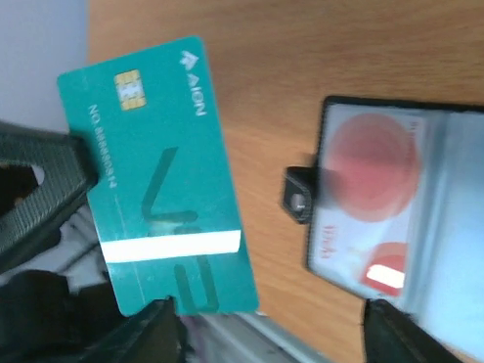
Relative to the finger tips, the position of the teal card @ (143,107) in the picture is higher.
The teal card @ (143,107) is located 7.0 centimetres from the end effector's fingertips.
